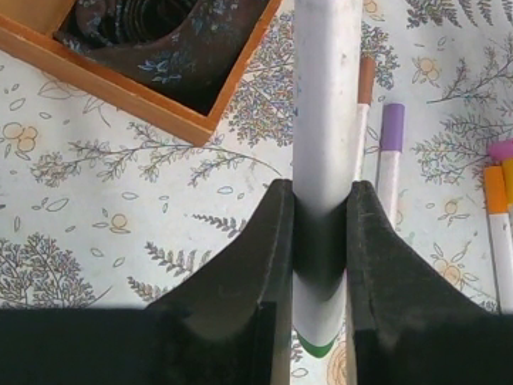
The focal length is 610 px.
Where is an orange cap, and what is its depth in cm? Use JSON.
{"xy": [495, 181], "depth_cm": 39.4}
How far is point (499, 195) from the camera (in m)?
0.39
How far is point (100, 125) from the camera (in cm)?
33.1
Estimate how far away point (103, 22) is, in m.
0.28
